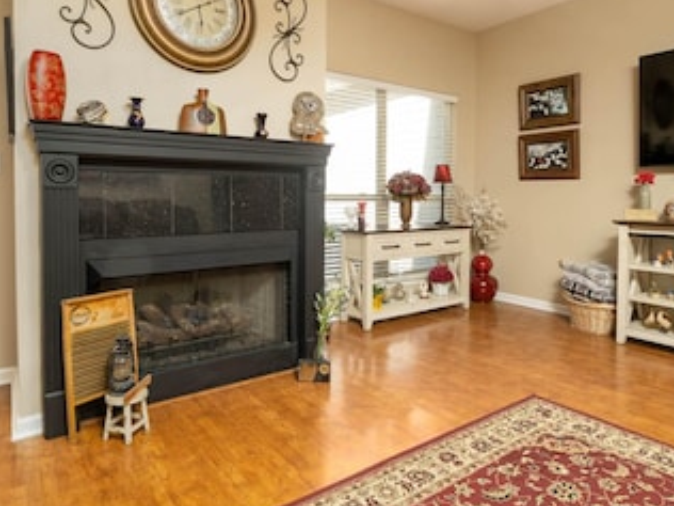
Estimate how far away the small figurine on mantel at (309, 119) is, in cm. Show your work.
Edges: (307, 91), (307, 141)
Real span: about 29.3 cm
Apparent span = 141 - 91 = 50 px
Focal length: about 480 px
Distance from the camera = focal length * real span / apparent span = 480 * 29.3 / 50 = 281.3 cm
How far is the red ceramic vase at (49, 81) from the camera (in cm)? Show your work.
Edges: (46, 50), (46, 122)
Real span: about 29.5 cm
Apparent span = 122 - 50 = 72 px
Distance from the camera = focal length * real span / apparent span = 480 * 29.5 / 72 = 196.7 cm
